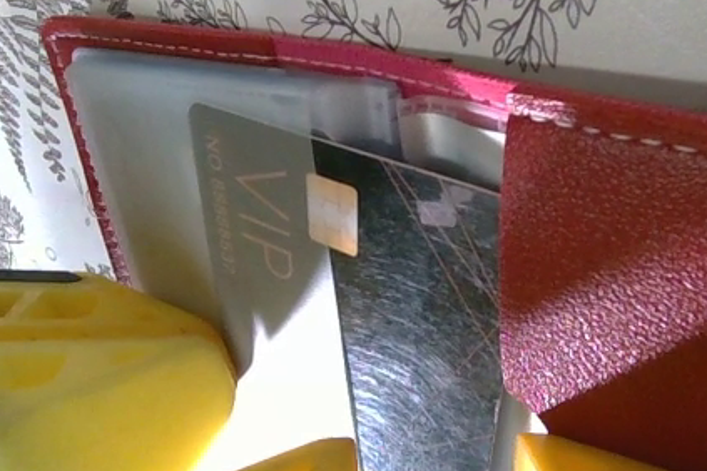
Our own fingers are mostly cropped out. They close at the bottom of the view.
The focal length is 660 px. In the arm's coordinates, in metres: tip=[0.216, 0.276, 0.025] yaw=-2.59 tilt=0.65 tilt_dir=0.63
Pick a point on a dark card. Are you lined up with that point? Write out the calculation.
Dark card: at (415, 353)
Spot straight below the gripper: (459, 442)
Error right in the image ≈ -0.008 m
Error up in the image ≈ 0.013 m
Image right, in the arm's axes = (cos(yaw), sin(yaw)) = (cos(-2.59), sin(-2.59)) = (-0.852, -0.524)
Image up, in the arm's axes = (-sin(yaw), cos(yaw)) = (0.524, -0.852)
Move = error right × image right + error up × image up = -0.008 × (-0.852, -0.524) + 0.013 × (0.524, -0.852) = (0.014, -0.007) m
Goal = tip + move = (0.216, 0.276) + (0.014, -0.007) = (0.230, 0.269) m
Distance to move = √(0.014² + (-0.007)²) = 0.016 m
Lined up (within 0.02 m)? 0.016 < 0.02, so yes
